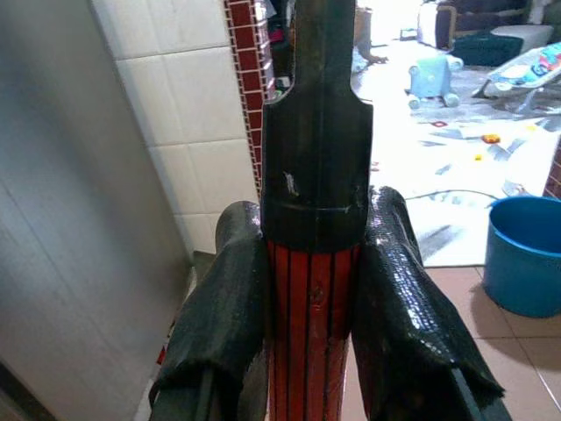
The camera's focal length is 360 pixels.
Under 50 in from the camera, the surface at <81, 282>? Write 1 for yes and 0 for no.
1

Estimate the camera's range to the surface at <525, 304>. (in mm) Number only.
903

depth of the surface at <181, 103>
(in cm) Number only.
91.6

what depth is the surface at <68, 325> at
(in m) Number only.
0.601

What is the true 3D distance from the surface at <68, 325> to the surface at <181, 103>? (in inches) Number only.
22.7

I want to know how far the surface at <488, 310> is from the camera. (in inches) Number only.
37.7

